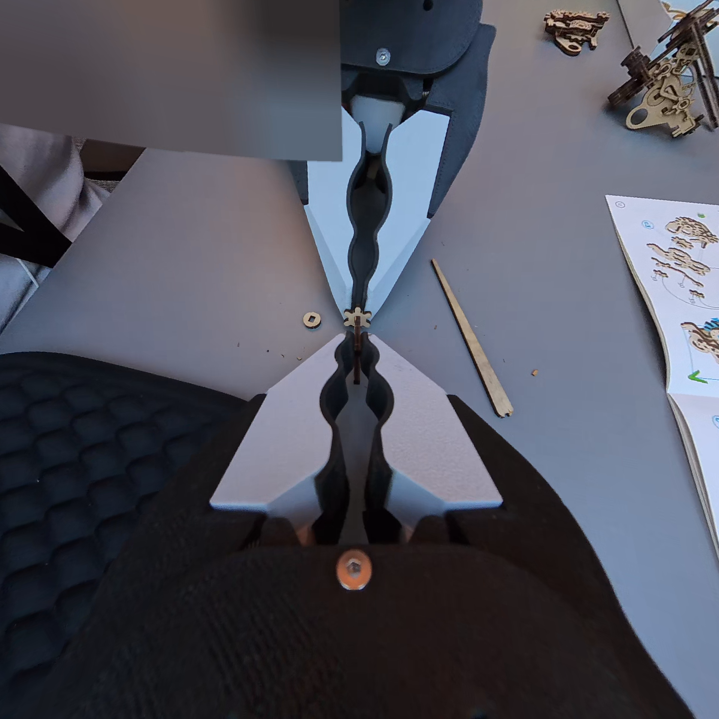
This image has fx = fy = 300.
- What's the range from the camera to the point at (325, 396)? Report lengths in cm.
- 9.4 cm
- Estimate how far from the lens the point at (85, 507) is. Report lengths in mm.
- 121 mm
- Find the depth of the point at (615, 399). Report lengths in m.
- 0.162 m
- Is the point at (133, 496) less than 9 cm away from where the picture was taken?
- No
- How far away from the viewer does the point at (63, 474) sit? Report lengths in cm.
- 12.5 cm
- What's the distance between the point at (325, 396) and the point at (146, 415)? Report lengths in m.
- 0.094 m
